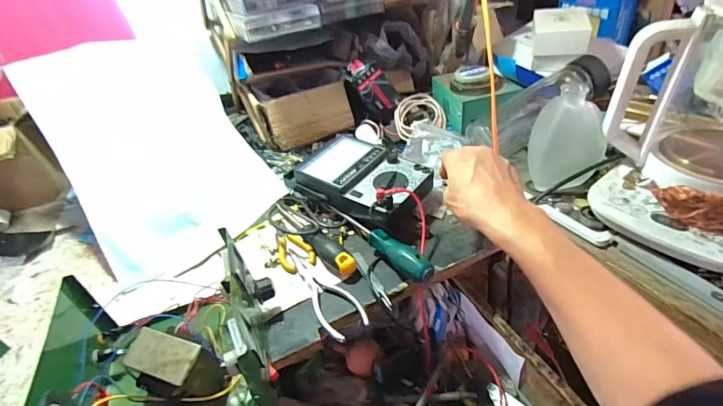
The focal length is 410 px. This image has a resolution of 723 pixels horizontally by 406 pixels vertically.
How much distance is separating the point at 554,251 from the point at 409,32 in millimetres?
543

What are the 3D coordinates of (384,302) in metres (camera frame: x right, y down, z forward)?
(0.025, 0.108, 0.439)

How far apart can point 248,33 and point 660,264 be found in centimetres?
57.1

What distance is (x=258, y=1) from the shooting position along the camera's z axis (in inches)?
21.96

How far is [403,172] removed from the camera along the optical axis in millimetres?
548

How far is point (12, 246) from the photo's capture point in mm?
604

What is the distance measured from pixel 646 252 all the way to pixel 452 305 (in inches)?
9.23

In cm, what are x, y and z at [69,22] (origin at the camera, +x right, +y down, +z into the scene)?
(-52.2, -32.2, 72.7)

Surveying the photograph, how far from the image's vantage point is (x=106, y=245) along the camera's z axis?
52.2 cm

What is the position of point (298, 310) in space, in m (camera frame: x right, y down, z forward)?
(-0.070, 0.119, 0.449)

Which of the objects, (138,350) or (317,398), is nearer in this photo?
(138,350)

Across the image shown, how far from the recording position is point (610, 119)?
1.526 feet

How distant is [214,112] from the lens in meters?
0.646

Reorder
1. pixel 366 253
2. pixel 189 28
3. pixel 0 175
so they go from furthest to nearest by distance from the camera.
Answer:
pixel 189 28 > pixel 0 175 > pixel 366 253

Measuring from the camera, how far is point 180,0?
2.637 feet

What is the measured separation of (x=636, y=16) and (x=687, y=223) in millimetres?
626

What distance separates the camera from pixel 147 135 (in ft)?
1.928

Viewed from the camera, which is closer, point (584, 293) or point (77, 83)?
point (584, 293)

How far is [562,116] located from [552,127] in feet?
0.054

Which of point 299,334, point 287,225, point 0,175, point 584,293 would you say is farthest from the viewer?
point 0,175

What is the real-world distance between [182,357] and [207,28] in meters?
0.680

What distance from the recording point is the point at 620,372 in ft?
0.972

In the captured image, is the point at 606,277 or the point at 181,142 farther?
the point at 181,142
